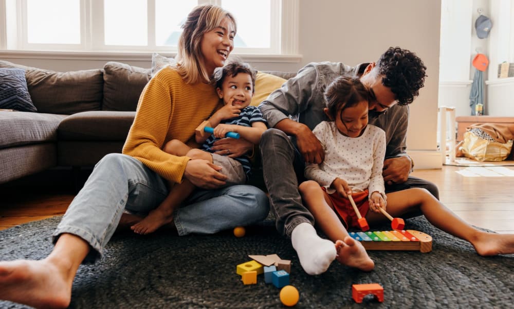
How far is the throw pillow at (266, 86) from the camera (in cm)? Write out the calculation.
Edge pixels: (264, 72), (256, 106)
True size ~ 18.1 cm
Apparent size = sqrt((264 - 256)**2 + (106 - 72)**2) = 35 px
Focal length ~ 380 px
Distance = focal length * true size / apparent size = 380 * 18.1 / 35 = 196.5 cm
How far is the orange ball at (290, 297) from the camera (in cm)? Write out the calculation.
Edge pixels: (289, 285), (289, 306)
True size ~ 4.3 cm
Apparent size = 306 - 285 = 21 px
Distance = focal length * true size / apparent size = 380 * 4.3 / 21 = 77.8 cm
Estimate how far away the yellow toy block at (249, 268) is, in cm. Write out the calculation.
Edge pixels: (236, 268), (263, 267)
True size ~ 6.4 cm
Apparent size = sqrt((263 - 236)**2 + (268 - 267)**2) = 27 px
Distance = focal length * true size / apparent size = 380 * 6.4 / 27 = 90.1 cm
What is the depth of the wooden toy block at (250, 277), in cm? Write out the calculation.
Edge pixels: (241, 277), (257, 277)
True size ~ 3.5 cm
Apparent size = 257 - 241 = 16 px
Distance = focal length * true size / apparent size = 380 * 3.5 / 16 = 83.1 cm
